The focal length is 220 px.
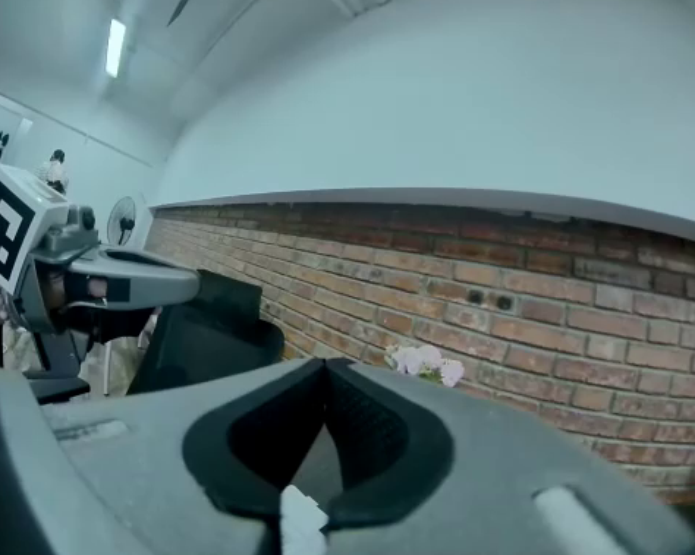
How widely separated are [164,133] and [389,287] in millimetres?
4323

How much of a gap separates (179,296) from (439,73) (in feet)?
2.882

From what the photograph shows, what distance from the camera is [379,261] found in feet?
2.264

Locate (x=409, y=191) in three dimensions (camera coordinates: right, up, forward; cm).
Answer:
(16.7, 22.4, 54.5)

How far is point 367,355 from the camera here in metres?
0.652

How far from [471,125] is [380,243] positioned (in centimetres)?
43.0

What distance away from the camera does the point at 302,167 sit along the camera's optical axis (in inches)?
29.74

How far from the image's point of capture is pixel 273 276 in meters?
0.927

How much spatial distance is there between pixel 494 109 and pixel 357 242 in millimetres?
572

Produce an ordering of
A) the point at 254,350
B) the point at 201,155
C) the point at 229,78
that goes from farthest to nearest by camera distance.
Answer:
1. the point at 229,78
2. the point at 201,155
3. the point at 254,350

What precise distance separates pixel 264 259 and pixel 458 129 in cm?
90.4

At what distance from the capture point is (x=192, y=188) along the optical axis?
1.463 meters

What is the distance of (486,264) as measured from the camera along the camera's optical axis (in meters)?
0.530

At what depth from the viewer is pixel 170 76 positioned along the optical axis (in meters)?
1.665

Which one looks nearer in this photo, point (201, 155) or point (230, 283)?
point (230, 283)

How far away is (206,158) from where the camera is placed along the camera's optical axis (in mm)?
1459

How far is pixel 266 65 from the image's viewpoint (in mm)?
1335

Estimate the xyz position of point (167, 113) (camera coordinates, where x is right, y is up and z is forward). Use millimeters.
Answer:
(-3003, 2683, 2387)

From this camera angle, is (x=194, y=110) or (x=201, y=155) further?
(x=194, y=110)

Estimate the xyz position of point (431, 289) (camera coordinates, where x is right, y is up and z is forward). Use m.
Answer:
(0.231, -0.035, 0.595)

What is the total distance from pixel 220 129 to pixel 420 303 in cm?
202.4

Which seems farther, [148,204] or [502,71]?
[148,204]

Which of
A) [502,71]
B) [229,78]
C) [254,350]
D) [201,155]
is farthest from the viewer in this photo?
[229,78]
